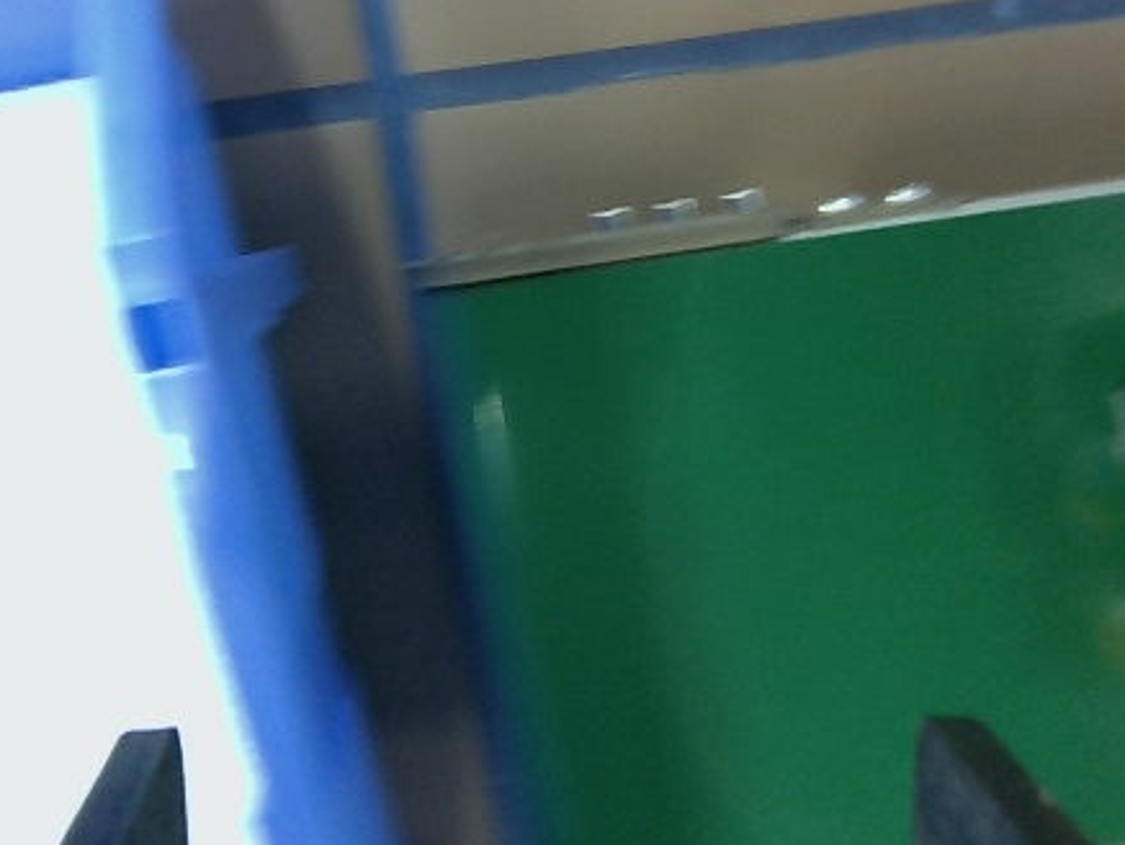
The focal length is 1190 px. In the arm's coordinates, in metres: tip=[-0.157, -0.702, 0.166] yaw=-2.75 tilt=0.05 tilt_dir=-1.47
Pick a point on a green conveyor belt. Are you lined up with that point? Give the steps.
Green conveyor belt: pixel (796, 498)
Where the gripper would land: (502, 554)
Gap right in the image ≈ 0.064 m
Gap up in the image ≈ 0.010 m
Image right, in the arm's axes = (cos(yaw), sin(yaw)) = (cos(-2.75), sin(-2.75)) = (-0.924, -0.382)
Image up, in the arm's axes = (-sin(yaw), cos(yaw)) = (0.382, -0.924)
Move = gap right × image right + gap up × image up = 0.064 × (-0.924, -0.382) + 0.010 × (0.382, -0.924) = (-0.055, -0.034) m
Goal = tip + move = (-0.157, -0.702) + (-0.055, -0.034) = (-0.212, -0.736) m
Length of the move = √((-0.055)² + (-0.034)²) = 0.065 m
Lined up (within 0.02 m)? 0.065 ≥ 0.02, so no
